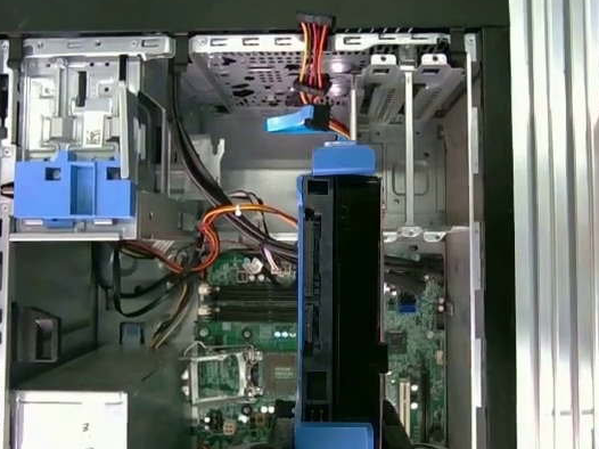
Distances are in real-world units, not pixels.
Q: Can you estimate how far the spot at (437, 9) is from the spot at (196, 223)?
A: Straight line: 27 cm.
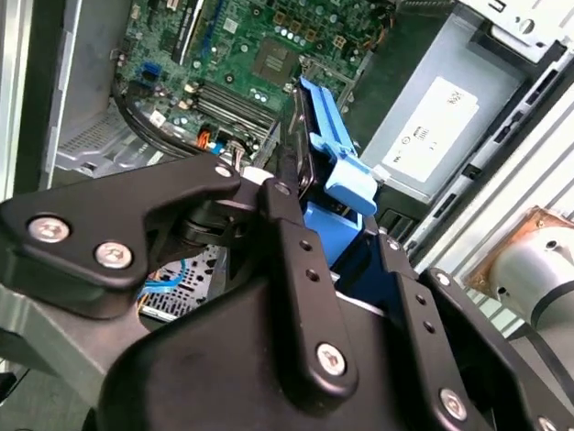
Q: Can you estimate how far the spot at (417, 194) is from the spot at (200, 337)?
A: Straight line: 29 cm.
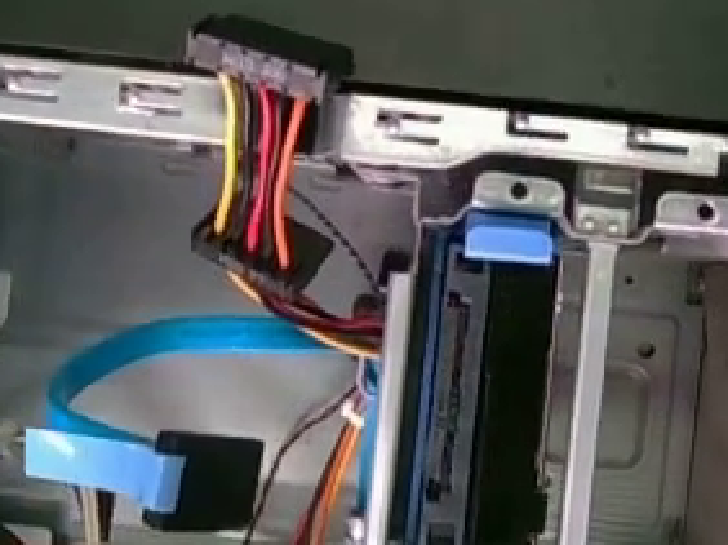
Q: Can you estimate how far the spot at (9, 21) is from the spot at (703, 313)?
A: Straight line: 24 cm.
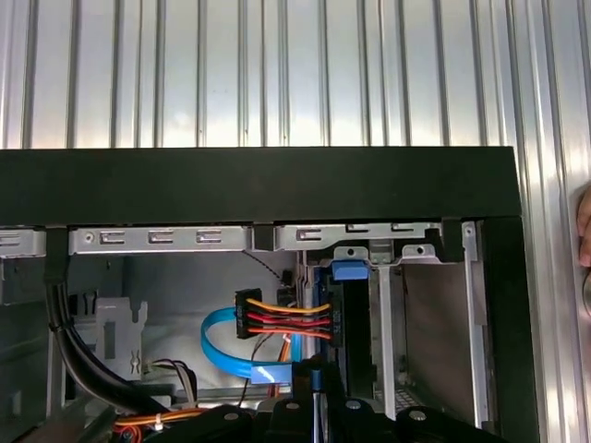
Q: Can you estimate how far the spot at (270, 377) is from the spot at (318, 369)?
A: Straight line: 4 cm.
